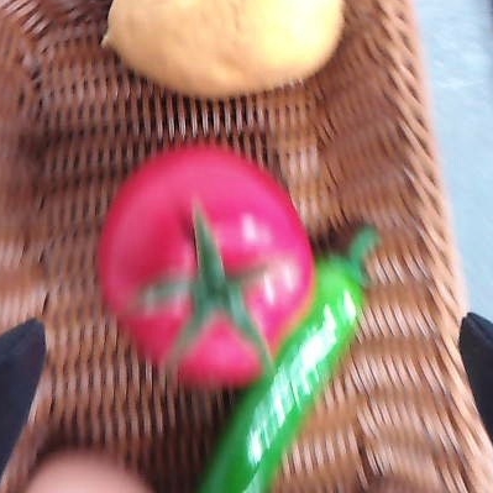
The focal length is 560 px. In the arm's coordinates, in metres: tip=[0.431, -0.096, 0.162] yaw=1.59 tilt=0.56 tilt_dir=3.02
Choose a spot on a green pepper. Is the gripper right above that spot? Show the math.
Green pepper: pixel (268, 415)
Where the gripper would land: (242, 324)
Error right in the image ≈ 0.013 m
Error up in the image ≈ -0.036 m
Image right, in the arm's axes = (cos(yaw), sin(yaw)) = (cos(1.59), sin(1.59)) = (-0.019, 1.000)
Image up, in the arm's axes = (-sin(yaw), cos(yaw)) = (-1.000, -0.019)
Move = error right × image right + error up × image up = 0.013 × (-0.019, 1.000) + (-0.036) × (-1.000, -0.019) = (0.036, 0.014) m
Target = tip + move = (0.431, -0.096) + (0.036, 0.014) = (0.467, -0.082) m
Distance to move = √(0.036² + 0.014²) = 0.039 m
Lined up (within 0.02 m)? 0.039 ≥ 0.02, so no
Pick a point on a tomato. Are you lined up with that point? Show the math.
Tomato: pixel (205, 263)
Where the gripper would land: (242, 324)
Error right in the image ≈ -0.012 m
Error up in the image ≈ 0.019 m
Image right, in the arm's axes = (cos(yaw), sin(yaw)) = (cos(1.59), sin(1.59)) = (-0.019, 1.000)
Image up, in the arm's axes = (-sin(yaw), cos(yaw)) = (-1.000, -0.019)
Move = error right × image right + error up × image up = -0.012 × (-0.019, 1.000) + 0.019 × (-1.000, -0.019) = (-0.019, -0.012) m
Target = tip + move = (0.431, -0.096) + (-0.019, -0.012) = (0.412, -0.108) m
Distance to move = √((-0.019)² + (-0.012)²) = 0.022 m
Lined up (within 0.02 m)? 0.022 ≥ 0.02, so no
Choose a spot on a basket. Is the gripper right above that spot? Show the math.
Basket: pixel (19, 122)
Where the gripper would land: (242, 324)
Error right in the image ≈ -0.092 m
Error up in the image ≈ 0.085 m
Image right, in the arm's axes = (cos(yaw), sin(yaw)) = (cos(1.59), sin(1.59)) = (-0.019, 1.000)
Image up, in the arm's axes = (-sin(yaw), cos(yaw)) = (-1.000, -0.019)
Move = error right × image right + error up × image up = -0.092 × (-0.019, 1.000) + 0.085 × (-1.000, -0.019) = (-0.083, -0.094) m
Target = tip + move = (0.431, -0.096) + (-0.083, -0.094) = (0.348, -0.190) m
Distance to move = √((-0.083)² + (-0.094)²) = 0.125 m
Lined up (within 0.02 m)? 0.125 ≥ 0.02, so no
